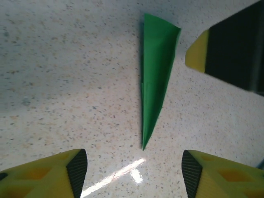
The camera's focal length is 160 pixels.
the paper plane located at column 156, row 78 from gripper fingertips = 17.4 centimetres
